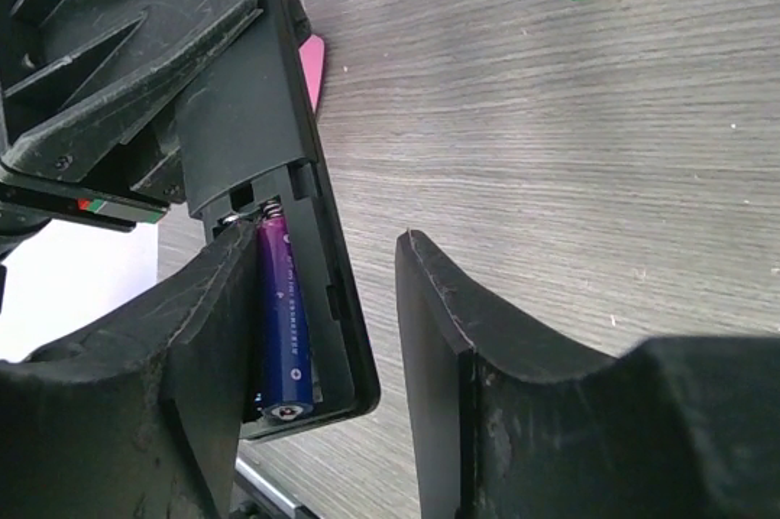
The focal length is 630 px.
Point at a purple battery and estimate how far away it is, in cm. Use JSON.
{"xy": [287, 315], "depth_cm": 12.9}
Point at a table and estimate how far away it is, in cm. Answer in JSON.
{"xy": [662, 143], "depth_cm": 22.8}
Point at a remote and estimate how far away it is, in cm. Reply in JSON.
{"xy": [280, 100], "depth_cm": 14.8}
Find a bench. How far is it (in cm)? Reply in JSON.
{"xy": [662, 187], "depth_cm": 22.8}
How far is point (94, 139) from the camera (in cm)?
16.9
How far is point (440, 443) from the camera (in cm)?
8.7
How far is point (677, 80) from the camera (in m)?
0.224
